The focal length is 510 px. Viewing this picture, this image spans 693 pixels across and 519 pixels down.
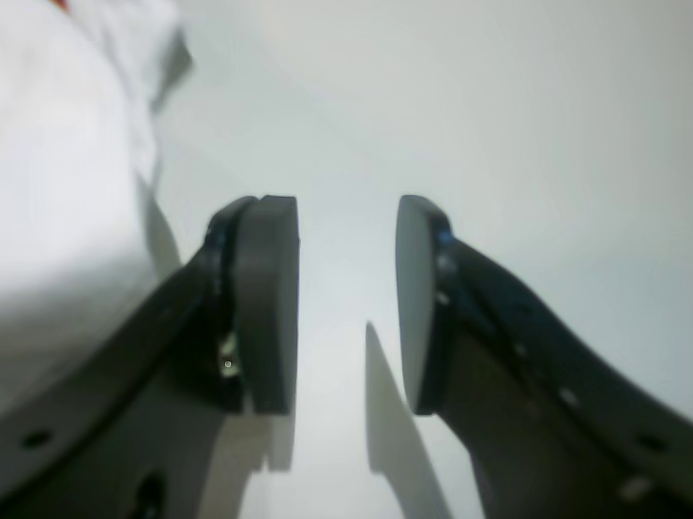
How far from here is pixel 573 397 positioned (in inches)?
2.34

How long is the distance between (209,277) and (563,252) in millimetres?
156

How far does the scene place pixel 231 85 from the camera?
0.223m

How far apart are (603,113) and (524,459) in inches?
8.05

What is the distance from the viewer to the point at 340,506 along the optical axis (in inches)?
6.65

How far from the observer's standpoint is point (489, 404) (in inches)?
3.05

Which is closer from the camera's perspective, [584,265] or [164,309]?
[164,309]

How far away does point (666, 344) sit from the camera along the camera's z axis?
7.38 inches

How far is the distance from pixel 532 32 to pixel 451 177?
9.3 cm

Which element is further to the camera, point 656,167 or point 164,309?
point 656,167

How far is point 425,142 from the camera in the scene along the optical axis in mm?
218

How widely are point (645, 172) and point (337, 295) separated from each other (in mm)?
143

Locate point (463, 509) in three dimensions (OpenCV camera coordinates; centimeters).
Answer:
(3.9, 8.3, 16.9)

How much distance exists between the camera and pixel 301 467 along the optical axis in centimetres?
17.2

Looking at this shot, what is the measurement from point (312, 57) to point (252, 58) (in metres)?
0.026

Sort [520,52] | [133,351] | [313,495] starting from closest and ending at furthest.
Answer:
[133,351] → [313,495] → [520,52]

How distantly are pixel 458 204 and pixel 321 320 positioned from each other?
73 millimetres

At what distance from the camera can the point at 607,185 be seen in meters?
0.212

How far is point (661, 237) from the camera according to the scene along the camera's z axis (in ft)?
0.669

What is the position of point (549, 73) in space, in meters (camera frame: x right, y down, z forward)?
(0.094, -0.086, 0.233)

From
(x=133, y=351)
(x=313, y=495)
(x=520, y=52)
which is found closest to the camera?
(x=133, y=351)

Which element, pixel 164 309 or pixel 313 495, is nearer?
pixel 164 309

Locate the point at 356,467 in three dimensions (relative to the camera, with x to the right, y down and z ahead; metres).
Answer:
(0.004, 0.070, 0.173)
